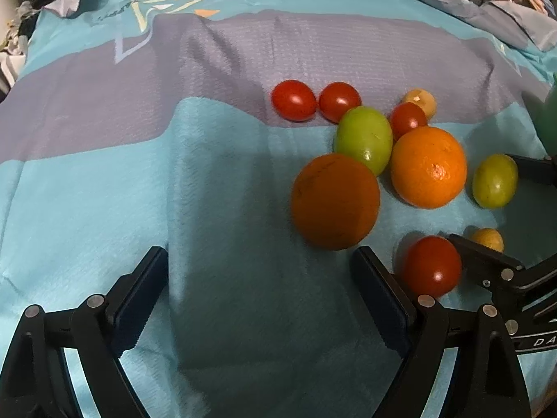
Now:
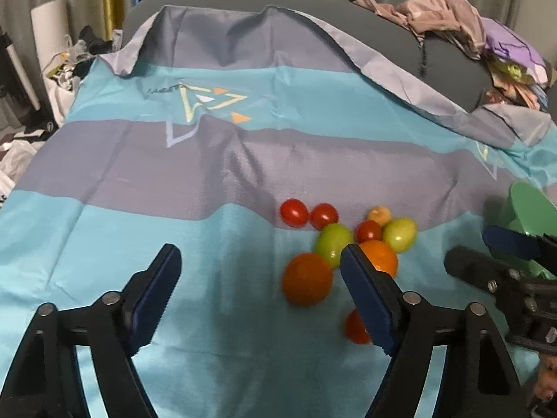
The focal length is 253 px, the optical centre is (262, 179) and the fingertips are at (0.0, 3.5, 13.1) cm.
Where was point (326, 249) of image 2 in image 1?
[356, 146]
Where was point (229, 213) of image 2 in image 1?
[188, 111]
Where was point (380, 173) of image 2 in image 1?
[400, 48]
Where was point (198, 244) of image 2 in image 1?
[152, 171]
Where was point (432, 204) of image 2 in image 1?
[475, 90]
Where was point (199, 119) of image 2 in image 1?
[153, 21]
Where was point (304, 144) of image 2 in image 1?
[291, 17]
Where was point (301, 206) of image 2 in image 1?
[303, 89]
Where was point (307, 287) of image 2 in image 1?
[336, 213]
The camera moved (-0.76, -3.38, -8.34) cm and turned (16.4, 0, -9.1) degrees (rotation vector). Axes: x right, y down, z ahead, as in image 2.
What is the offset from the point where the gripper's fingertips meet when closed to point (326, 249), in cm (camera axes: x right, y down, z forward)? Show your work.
In image 1: (356, 146)
Lens distortion: small
With the camera's turn undone = (356, 146) rotated by (-16.4, 0, 9.1) degrees = (355, 234)
Parallax in x = 355 − 326 = 29 px
Pixels from centre = 355 − 262 = 93 px
Depth = (focal length × move right − pixels from centre × move ahead) ÷ parallax = (253 × (-0.76) − 93 × (-8.34)) ÷ 29 = (-192.28 − (-775.62)) ÷ 29 = 583.34 ÷ 29 = 20.1 cm
Right of the camera ≈ 5.4 cm
Down from the camera ≈ 5.8 cm
From the fingertips = (right, down, depth) − fingertips = (5.4, 5.8, 20.1) − (0.0, 3.5, 13.1) = (5.4, 2.3, 7.0) cm
Between the fingers? no
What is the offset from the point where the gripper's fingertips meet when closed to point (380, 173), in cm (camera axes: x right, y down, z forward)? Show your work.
In image 1: (400, 48)
Lens distortion: too large to triangulate
Depth ≈ 28.8 cm
Right of the camera ≈ 14.6 cm
Down from the camera ≈ -0.7 cm
From the fingertips = (right, down, depth) − fingertips = (14.6, -0.7, 28.8) − (0.0, 3.5, 13.1) = (14.6, -4.2, 15.7) cm
Between the fingers? no
